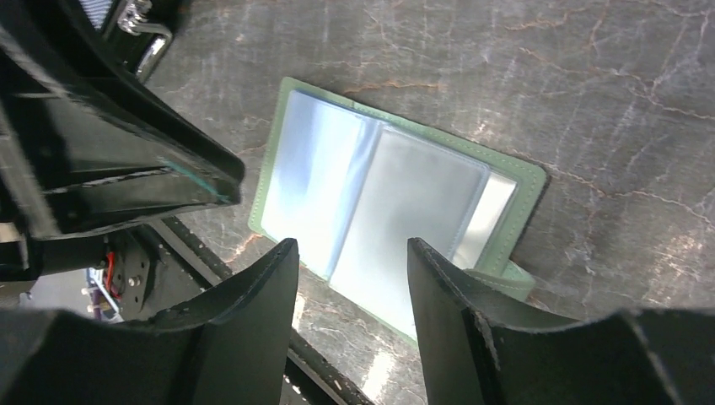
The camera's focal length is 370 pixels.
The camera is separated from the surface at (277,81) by 23.6 cm.
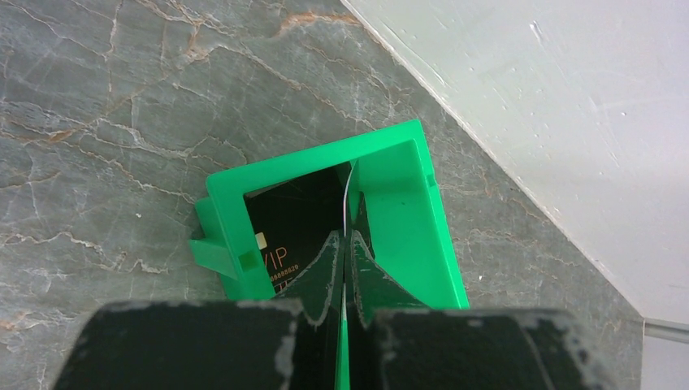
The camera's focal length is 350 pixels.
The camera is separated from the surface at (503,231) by 38.1 cm.
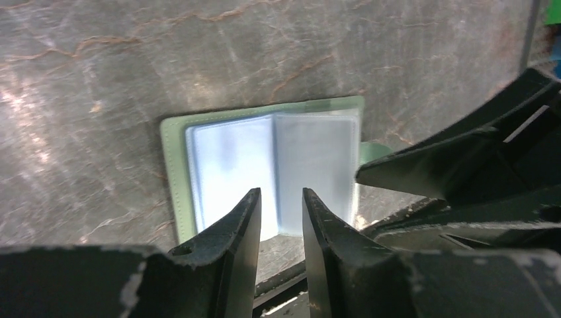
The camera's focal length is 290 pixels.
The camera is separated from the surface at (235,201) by 20.0 cm.
